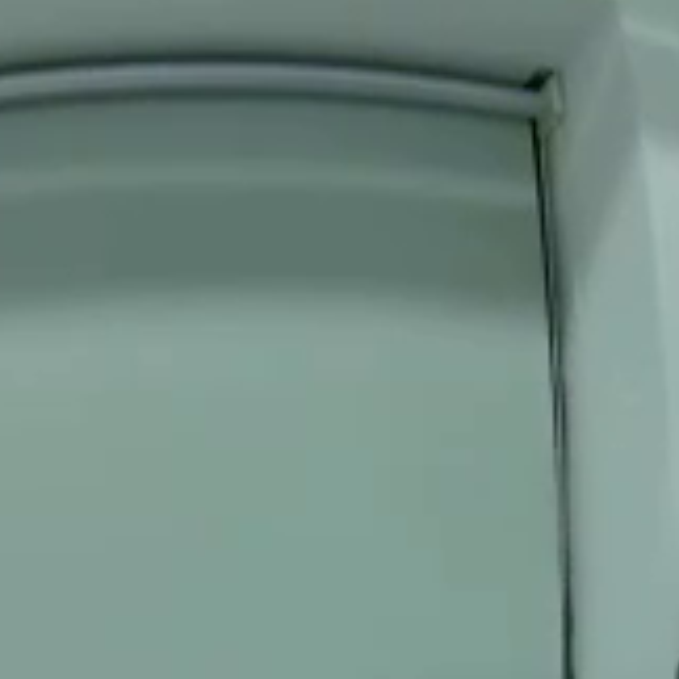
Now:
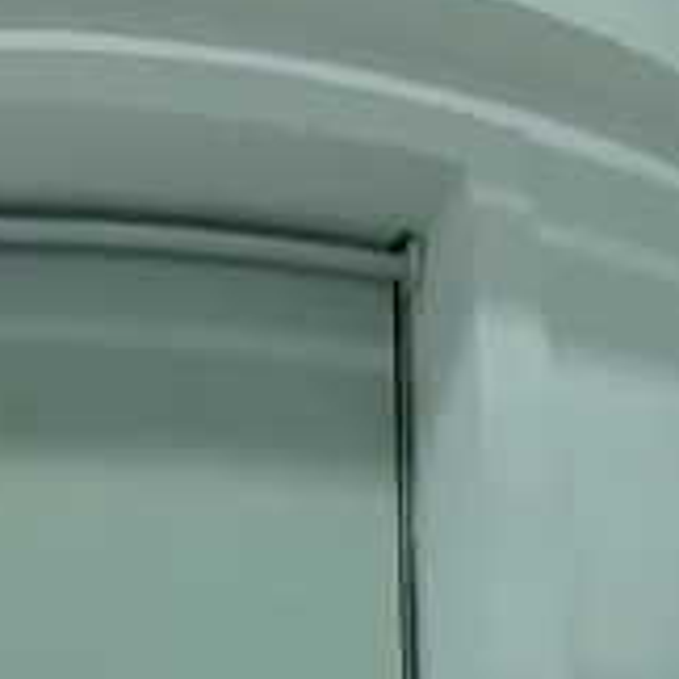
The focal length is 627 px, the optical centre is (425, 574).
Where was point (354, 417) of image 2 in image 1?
[500, 255]
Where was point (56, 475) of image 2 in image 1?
[208, 319]
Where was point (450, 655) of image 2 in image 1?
[613, 491]
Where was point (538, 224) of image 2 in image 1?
out of view
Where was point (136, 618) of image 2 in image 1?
[297, 459]
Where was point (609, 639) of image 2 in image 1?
out of view
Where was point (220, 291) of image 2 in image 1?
[359, 130]
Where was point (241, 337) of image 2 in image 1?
[384, 176]
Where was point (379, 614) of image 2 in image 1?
[533, 454]
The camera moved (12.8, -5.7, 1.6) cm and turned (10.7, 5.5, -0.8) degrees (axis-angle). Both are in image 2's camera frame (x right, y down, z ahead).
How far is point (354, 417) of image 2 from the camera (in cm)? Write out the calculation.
Match in image 1: (500, 255)
Lens distortion: too large to triangulate
Depth by eye ≈ 86.0 cm
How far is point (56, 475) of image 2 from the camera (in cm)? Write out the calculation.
Match in image 1: (208, 319)
Lens distortion: too large to triangulate
Depth by eye ≈ 71.4 cm
